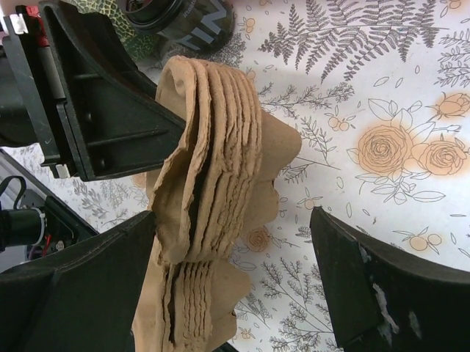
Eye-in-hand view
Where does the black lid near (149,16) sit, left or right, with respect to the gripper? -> left
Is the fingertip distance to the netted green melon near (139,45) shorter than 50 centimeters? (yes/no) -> yes
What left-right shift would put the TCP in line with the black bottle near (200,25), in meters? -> left 0.034
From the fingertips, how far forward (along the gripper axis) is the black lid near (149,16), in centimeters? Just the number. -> 19.1
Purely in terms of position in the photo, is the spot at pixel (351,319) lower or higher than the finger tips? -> lower
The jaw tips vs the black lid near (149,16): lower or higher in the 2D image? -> lower
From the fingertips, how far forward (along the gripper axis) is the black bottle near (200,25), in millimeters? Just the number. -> 214
